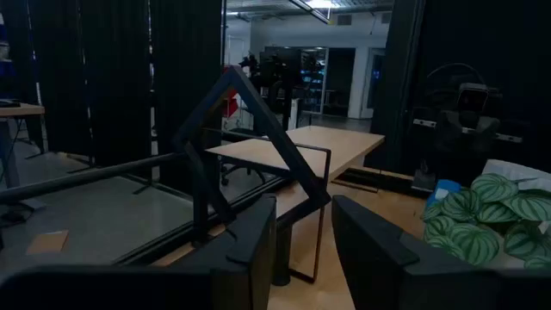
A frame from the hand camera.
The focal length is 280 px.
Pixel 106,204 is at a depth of 225 cm.
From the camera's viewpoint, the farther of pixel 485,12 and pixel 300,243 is pixel 485,12.
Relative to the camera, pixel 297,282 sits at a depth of 38 cm.
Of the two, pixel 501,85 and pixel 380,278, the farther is pixel 501,85.
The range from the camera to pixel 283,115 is 339 cm.
